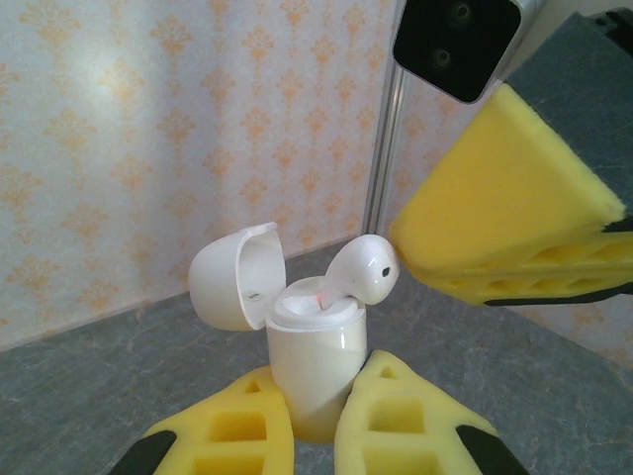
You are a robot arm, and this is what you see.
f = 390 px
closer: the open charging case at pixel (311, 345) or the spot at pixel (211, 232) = the open charging case at pixel (311, 345)
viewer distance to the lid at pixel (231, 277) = 73 mm
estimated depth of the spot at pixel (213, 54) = 582 mm
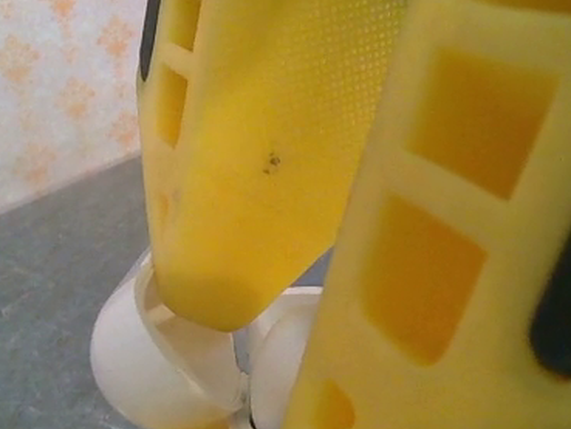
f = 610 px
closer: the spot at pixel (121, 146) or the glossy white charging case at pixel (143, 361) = the glossy white charging case at pixel (143, 361)
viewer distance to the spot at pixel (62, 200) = 730 mm
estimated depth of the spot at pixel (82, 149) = 782 mm
